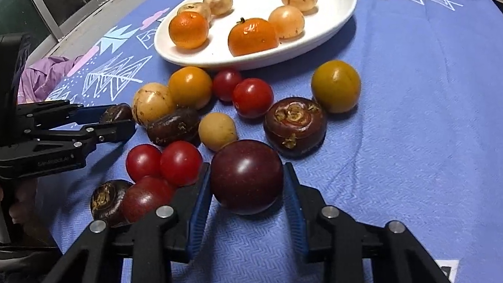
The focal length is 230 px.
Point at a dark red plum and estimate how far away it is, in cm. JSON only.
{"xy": [246, 176], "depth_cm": 10.3}
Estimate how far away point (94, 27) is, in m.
1.069
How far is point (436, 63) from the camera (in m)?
0.160
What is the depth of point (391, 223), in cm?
6.3
